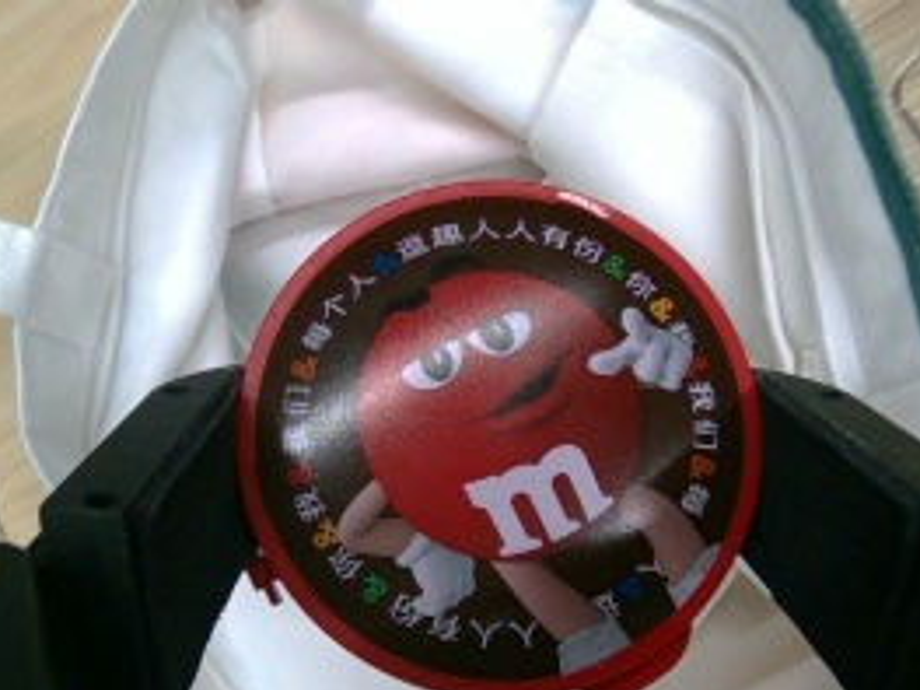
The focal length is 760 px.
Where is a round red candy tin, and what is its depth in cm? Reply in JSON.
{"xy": [498, 415], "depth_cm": 9.1}
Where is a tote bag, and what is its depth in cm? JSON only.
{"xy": [271, 113], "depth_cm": 25.7}
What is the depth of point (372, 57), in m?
0.26
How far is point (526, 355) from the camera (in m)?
0.09
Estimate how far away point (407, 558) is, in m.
0.09
